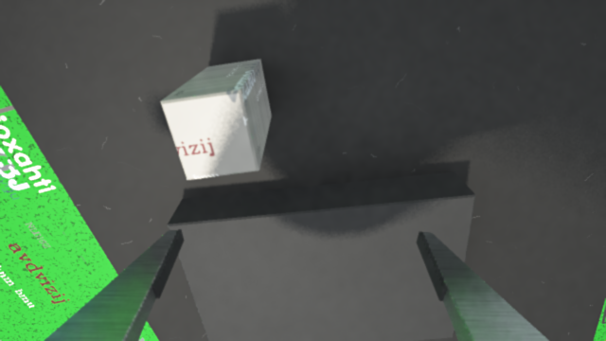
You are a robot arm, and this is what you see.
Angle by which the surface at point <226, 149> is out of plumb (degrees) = 90
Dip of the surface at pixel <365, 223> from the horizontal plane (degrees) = 0
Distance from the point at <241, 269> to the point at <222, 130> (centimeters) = 9.8
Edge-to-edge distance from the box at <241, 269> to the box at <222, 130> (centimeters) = 4.1
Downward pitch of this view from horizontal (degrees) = 63
